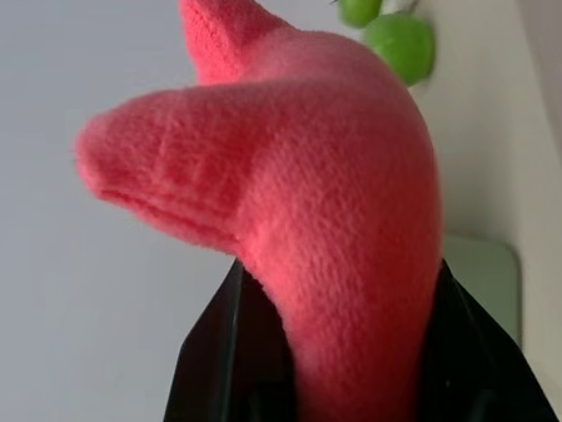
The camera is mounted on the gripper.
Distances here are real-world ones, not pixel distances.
Pixel (517, 254) and pixel (252, 217) sit about 30 centimeters from each other.
Seen from the camera, pixel (371, 375) lies at a depth of 6 centimeters.
Pixel (329, 80) and pixel (532, 289) sit about 27 centimeters from each other.
The distance from the camera to pixel (532, 289) is 29 centimeters.
The camera sees pixel (379, 1) at a depth of 51 centimeters.
The distance of pixel (379, 1) from pixel (521, 51) is about 25 centimeters.
Measured from the camera, the farther of pixel (517, 254) and pixel (252, 217) is pixel (517, 254).
From the viewpoint of this photo, pixel (521, 51) is 30 centimeters away.
